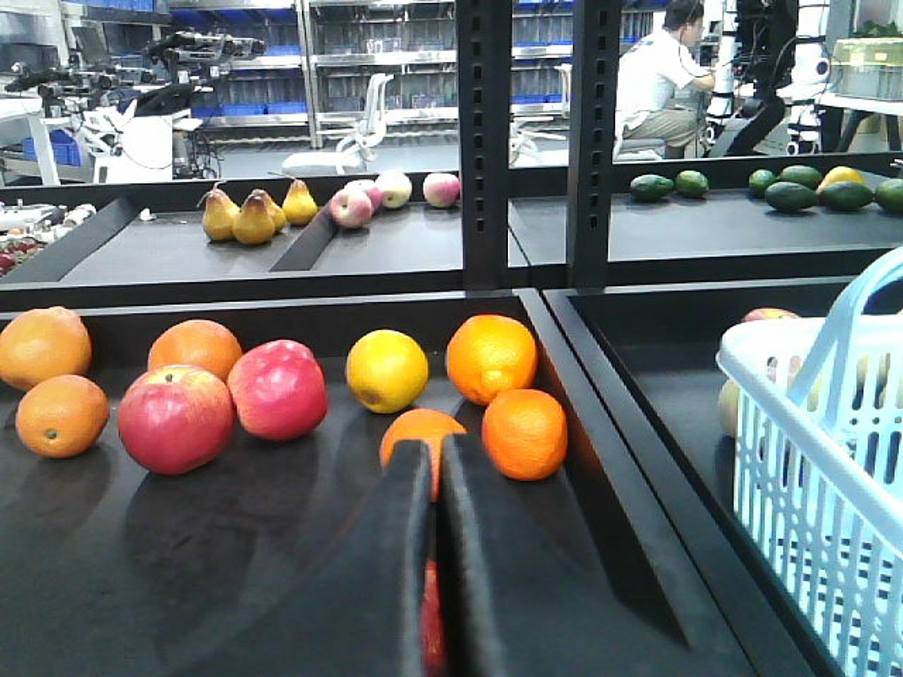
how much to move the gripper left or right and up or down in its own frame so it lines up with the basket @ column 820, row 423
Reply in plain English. Move 20.9 cm right and 12.3 cm down.
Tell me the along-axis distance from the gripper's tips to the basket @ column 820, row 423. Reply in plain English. The basket @ column 820, row 423: 22.2 cm.
